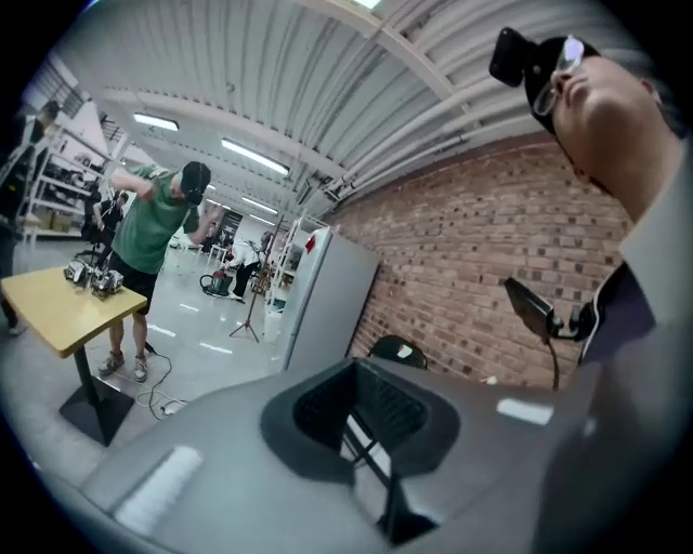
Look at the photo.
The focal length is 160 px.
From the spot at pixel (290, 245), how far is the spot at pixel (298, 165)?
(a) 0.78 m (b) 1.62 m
b
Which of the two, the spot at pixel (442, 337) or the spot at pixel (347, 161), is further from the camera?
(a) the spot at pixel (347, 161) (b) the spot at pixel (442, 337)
a
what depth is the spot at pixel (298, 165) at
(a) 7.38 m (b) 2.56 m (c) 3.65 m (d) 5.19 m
b
